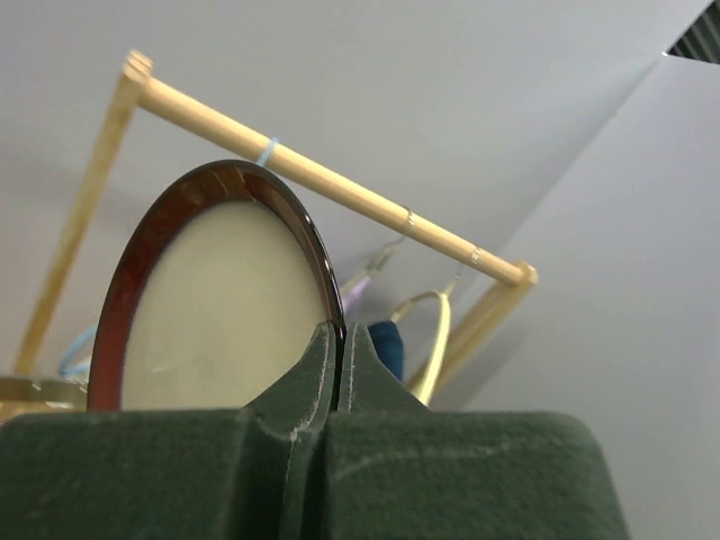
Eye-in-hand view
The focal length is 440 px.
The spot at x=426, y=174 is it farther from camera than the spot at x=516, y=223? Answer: No
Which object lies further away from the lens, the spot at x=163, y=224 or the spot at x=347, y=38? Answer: spot at x=347, y=38
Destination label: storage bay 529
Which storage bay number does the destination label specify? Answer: Bay 529
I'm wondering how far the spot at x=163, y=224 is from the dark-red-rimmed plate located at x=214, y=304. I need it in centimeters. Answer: 6
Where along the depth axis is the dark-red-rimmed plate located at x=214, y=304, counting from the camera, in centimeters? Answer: 21
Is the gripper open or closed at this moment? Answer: The gripper is closed, with its fingers pinched together at the tips.
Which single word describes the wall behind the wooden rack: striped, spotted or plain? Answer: Plain
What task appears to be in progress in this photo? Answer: A plate with a dark red rim is being held and moved by the gripper.
